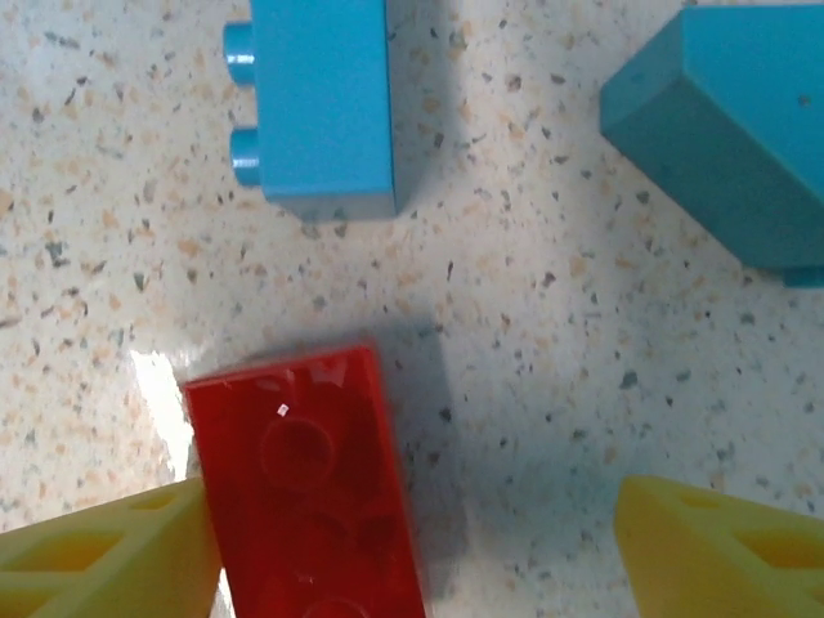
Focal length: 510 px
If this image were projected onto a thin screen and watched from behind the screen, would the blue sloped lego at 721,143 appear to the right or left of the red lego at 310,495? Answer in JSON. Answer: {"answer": "left"}
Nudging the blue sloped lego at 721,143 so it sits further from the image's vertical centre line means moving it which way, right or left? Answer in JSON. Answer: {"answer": "right"}
